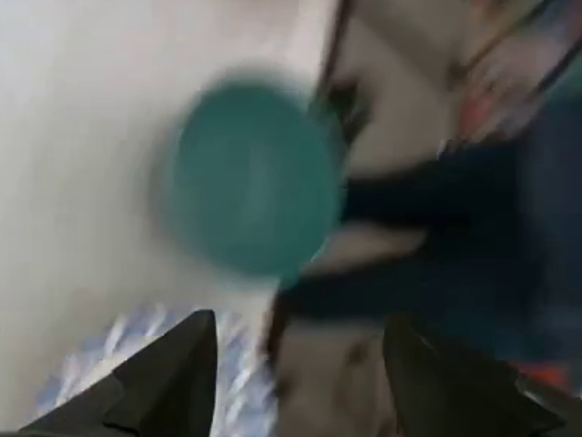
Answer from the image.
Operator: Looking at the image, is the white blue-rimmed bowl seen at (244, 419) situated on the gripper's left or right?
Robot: left
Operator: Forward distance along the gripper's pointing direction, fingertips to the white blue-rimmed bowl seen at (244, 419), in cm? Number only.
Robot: 26.3
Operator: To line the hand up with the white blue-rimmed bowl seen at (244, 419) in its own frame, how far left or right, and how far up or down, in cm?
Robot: left: 2.0; down: 23.5
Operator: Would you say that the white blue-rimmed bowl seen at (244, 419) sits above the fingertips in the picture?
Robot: no
